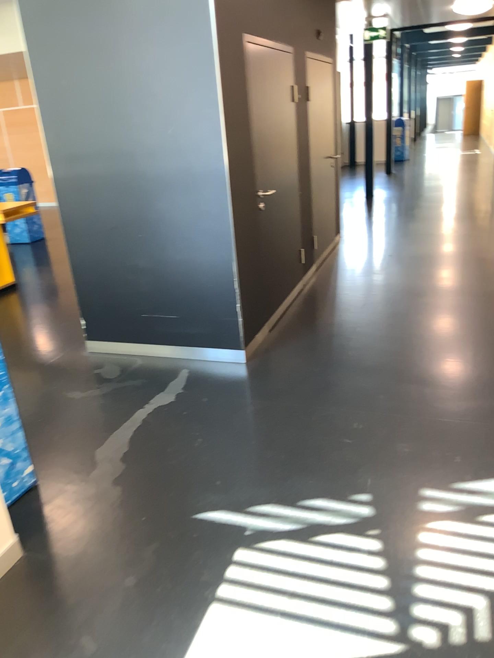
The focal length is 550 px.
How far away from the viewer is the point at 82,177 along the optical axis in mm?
3449

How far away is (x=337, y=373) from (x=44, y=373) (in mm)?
1958

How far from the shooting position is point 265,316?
4250mm

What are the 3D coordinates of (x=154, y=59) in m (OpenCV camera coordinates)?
(-0.51, -1.46, 3.04)

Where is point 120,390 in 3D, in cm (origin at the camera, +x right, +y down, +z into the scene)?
(-78, 43, 339)

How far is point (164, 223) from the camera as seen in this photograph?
11.1 ft

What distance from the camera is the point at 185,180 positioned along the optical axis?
3238 millimetres

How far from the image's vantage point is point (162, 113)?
3.13 meters

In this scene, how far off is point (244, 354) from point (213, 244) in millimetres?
811

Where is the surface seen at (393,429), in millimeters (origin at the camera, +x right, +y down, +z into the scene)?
(741, 539, 2736)

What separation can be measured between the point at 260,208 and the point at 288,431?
1.90 meters

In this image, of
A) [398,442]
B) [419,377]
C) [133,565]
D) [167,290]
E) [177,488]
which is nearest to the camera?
[133,565]

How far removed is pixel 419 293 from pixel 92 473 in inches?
121

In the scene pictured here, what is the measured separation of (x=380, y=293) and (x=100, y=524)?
313 cm

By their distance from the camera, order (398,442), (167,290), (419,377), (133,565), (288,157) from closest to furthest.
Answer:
(133,565) < (398,442) < (419,377) < (167,290) < (288,157)

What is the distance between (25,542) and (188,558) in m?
0.68

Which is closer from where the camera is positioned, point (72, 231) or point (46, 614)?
point (46, 614)

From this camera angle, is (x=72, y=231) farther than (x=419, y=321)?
No

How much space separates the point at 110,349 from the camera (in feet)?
12.7

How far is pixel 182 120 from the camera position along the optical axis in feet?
10.2

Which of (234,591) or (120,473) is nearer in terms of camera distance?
(234,591)

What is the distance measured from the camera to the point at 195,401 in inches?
126

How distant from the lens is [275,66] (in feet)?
14.3
